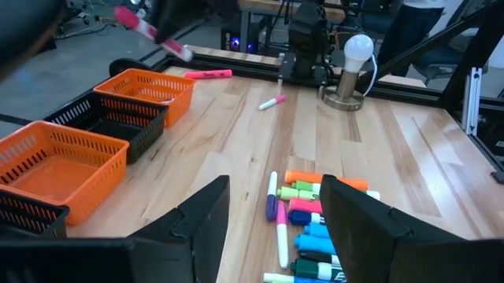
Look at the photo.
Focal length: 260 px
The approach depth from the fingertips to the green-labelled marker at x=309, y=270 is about 10.8 cm.
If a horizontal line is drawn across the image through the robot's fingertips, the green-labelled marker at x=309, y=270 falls below it.
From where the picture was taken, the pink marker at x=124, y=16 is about 30.8 cm away.
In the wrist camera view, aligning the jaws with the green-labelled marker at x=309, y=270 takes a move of 4.7 cm to the right and 15.9 cm down.
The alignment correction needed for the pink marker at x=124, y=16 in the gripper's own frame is 16.9 cm to the left and 9.7 cm up.
